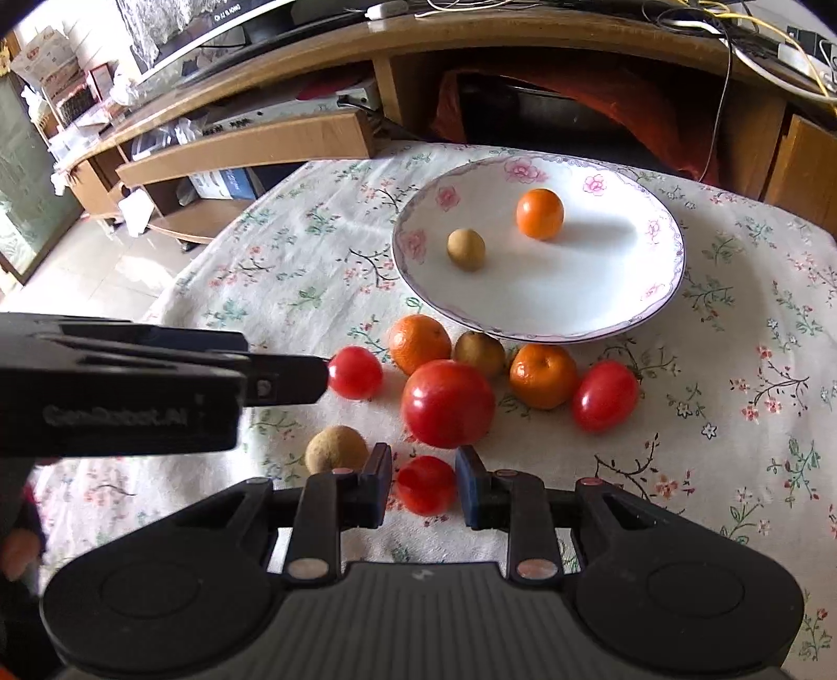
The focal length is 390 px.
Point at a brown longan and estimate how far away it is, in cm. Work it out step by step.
Pixel: (466, 250)
Edges: (466, 228), (466, 271)
Size in pixels = 271 − 228 = 43 px
True size ≈ 2.7 cm
Depth = focal length × true size ÷ size in pixels = 390 × 2.7 ÷ 43 = 24.5 cm
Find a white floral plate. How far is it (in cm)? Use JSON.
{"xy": [659, 298], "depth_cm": 17.1}
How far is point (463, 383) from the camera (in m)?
0.166
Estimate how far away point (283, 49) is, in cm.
38.3
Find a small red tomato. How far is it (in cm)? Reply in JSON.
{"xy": [425, 484], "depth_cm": 15.6}
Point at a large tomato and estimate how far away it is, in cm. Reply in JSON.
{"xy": [448, 401], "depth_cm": 16.3}
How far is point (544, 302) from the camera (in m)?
0.218
